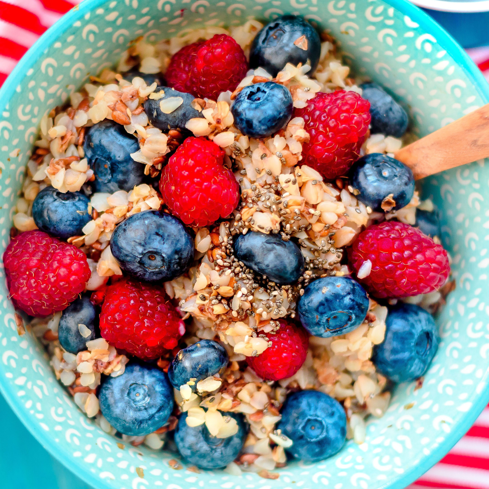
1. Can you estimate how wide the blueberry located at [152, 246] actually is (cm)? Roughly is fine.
2 cm wide.
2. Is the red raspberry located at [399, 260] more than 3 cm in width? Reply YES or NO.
NO
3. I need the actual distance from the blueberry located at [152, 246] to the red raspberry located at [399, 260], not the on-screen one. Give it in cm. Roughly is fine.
Estimated: 5 cm.
